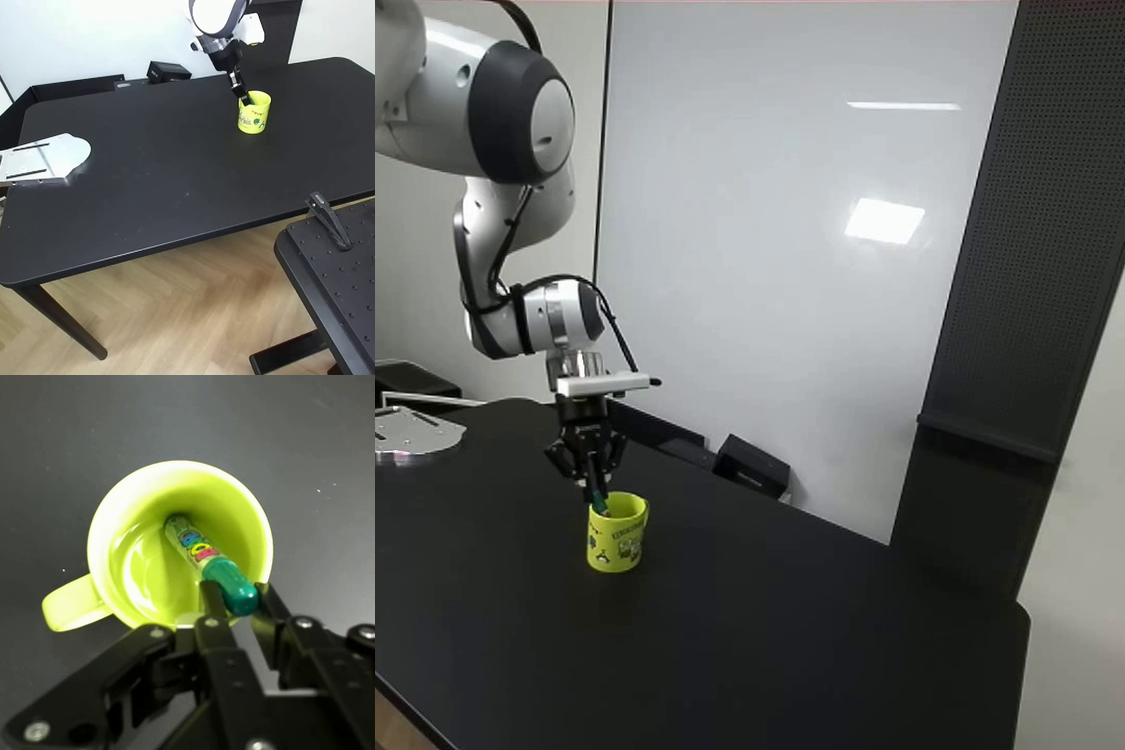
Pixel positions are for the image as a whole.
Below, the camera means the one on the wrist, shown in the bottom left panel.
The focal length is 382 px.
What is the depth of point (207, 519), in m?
0.23
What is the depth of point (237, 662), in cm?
9.9
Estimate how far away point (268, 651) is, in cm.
14.7
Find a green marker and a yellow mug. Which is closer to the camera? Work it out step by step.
Green marker: pixel (233, 578), depth ≈ 16.3 cm
Yellow mug: pixel (141, 486), depth ≈ 20.0 cm
Compare the depths: 16.3 < 20.0
Closer: green marker
